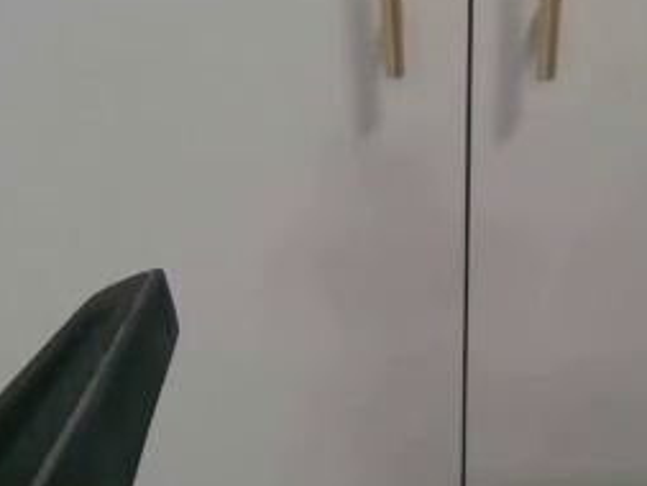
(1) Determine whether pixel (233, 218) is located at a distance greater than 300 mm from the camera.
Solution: yes
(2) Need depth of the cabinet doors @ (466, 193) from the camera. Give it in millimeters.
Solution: 517
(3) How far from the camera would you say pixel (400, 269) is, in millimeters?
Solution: 553
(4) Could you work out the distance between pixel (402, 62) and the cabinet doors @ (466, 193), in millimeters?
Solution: 102
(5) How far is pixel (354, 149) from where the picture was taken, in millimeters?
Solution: 509
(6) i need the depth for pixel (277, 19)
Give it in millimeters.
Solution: 473
